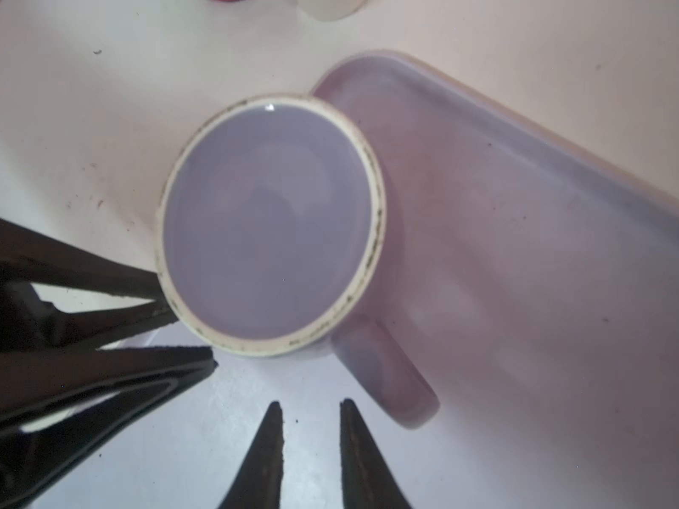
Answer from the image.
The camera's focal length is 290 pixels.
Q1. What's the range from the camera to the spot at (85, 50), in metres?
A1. 0.237 metres

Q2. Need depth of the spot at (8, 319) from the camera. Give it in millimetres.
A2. 86 millimetres

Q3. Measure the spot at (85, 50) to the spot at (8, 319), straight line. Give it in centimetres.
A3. 27.7 centimetres

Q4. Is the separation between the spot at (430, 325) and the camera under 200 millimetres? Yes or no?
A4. yes

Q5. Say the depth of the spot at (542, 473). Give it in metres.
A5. 0.134 metres

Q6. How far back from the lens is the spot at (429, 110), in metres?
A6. 0.167 metres

